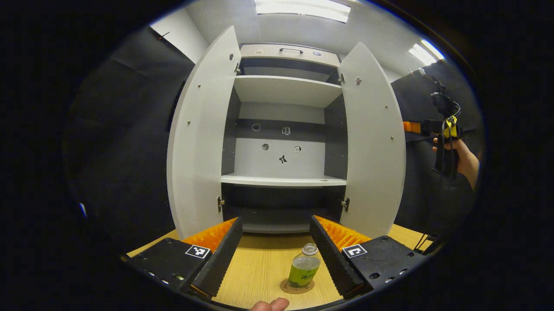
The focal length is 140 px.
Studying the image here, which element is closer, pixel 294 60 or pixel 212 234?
pixel 212 234

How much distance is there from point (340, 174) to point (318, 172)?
7.66 inches

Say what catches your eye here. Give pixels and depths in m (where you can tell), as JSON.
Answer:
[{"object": "round coaster", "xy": [296, 287]}, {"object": "tall pale cabinet", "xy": [285, 90], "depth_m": 0.546}, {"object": "bottle", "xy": [304, 271]}]

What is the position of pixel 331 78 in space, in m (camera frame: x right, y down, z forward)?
(0.257, -0.450, 0.553)

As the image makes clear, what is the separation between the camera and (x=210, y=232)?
0.098 metres

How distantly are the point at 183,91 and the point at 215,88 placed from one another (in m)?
0.141

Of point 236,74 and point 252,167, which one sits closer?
point 236,74

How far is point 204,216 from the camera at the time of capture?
263 millimetres

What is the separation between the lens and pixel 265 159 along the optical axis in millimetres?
689

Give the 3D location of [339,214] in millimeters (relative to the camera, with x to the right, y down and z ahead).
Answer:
(234, 256, 478)

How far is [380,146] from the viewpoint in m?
0.301

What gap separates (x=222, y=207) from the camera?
411 millimetres

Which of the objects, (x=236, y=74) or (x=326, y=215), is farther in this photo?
(x=326, y=215)

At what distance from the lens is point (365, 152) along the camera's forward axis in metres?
0.369

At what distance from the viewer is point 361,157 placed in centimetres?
38.8

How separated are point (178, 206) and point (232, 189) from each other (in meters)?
0.467

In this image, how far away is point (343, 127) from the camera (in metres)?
0.506

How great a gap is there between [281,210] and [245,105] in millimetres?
624
